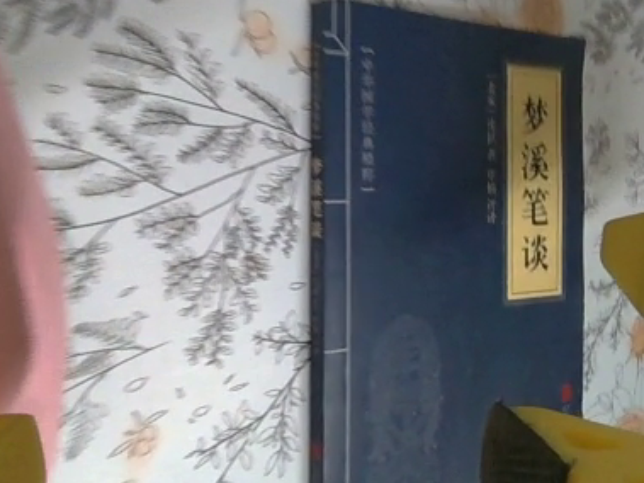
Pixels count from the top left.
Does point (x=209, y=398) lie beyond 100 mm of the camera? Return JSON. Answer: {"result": true}
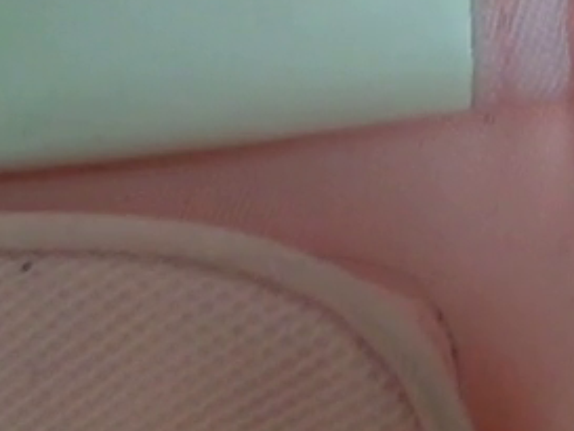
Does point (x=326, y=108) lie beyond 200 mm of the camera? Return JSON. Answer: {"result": false}
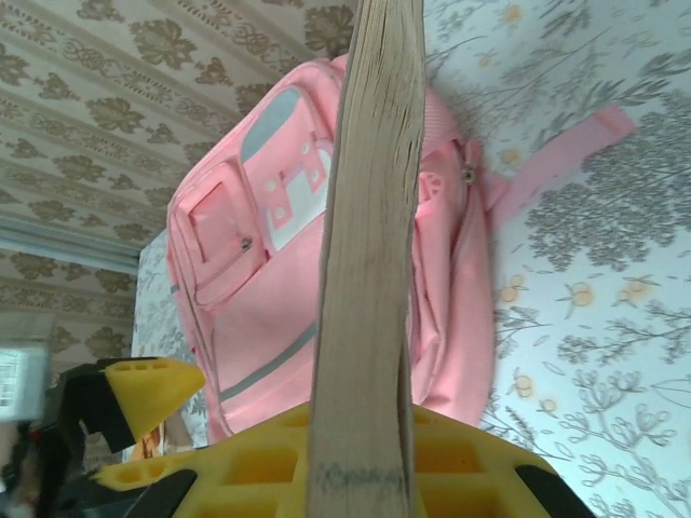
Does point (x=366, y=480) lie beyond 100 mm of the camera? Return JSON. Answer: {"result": false}
